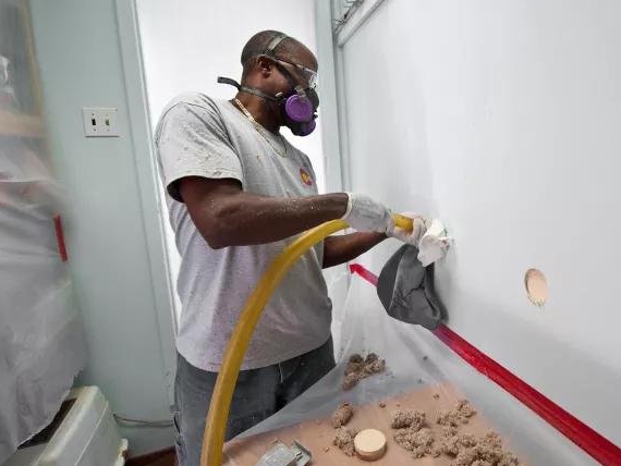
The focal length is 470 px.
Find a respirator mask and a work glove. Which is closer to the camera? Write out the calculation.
Respirator mask: pixel (291, 100), depth ≈ 110.5 cm
Work glove: pixel (367, 213), depth ≈ 97.5 cm
Depths: 97.5 < 110.5
Answer: work glove
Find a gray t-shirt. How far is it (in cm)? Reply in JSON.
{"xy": [236, 268], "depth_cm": 103.2}
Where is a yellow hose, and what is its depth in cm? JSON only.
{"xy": [239, 354], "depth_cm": 88.8}
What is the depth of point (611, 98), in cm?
64.1
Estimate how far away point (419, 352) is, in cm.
105.2
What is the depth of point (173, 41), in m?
1.58
